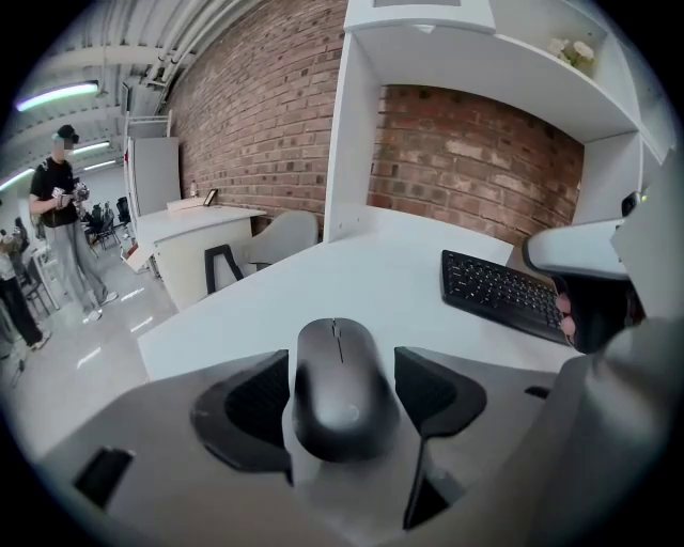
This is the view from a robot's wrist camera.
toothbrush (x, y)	toothbrush not visible
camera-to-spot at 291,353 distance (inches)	5
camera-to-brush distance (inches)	brush not found
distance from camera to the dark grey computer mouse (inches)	3
